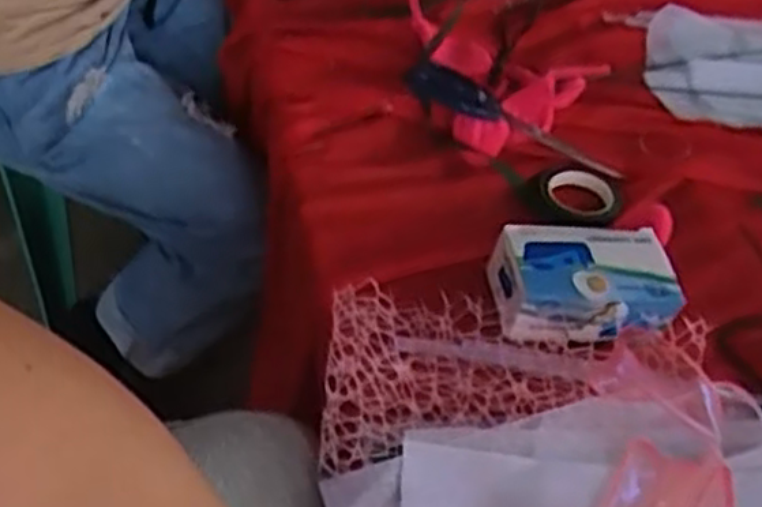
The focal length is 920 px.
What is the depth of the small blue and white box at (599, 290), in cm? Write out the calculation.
Edges: (488, 281), (681, 287)
Physical size ≈ 12.6 cm
Size in the image = √((681 - 488)² + (287 - 281)²) = 193 px
Distance from the camera = focal length × physical size / size in the image = 920 × 12.6 / 193 = 60.1 cm
